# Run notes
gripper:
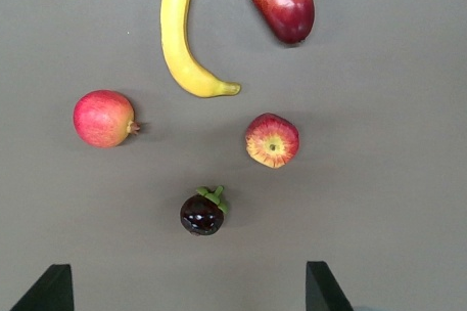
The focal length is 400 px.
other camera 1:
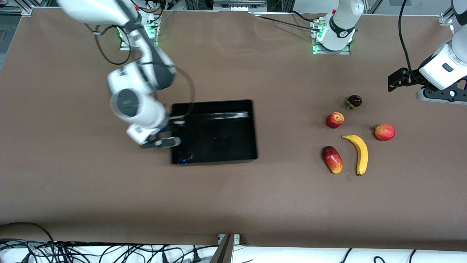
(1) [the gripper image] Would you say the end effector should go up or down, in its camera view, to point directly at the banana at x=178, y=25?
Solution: up
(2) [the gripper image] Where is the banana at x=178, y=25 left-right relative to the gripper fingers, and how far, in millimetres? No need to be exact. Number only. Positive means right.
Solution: -41
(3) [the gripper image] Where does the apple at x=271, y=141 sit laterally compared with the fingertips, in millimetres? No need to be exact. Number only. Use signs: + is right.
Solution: 79
